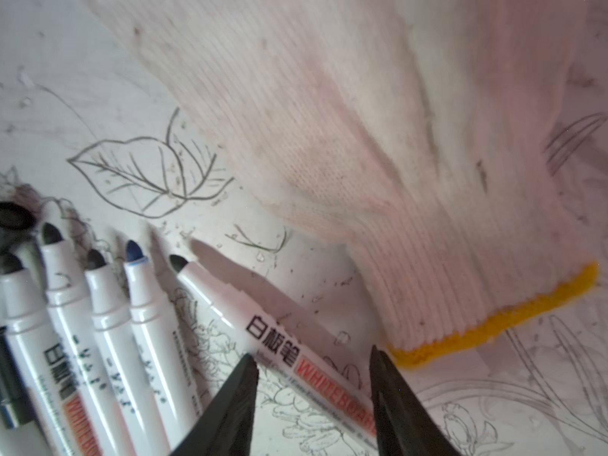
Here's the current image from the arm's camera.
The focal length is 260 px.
How far should you strafe to line up with the black cap at [13, 404]? Answer: 115 mm to the left
In this picture, how far from the camera is the black cap at [13, 404]? Answer: roughly 98 mm
How far is the black cap at [13, 404] from the tool's pointing line, up or down, in the wrist camera image? Answer: 14 mm down
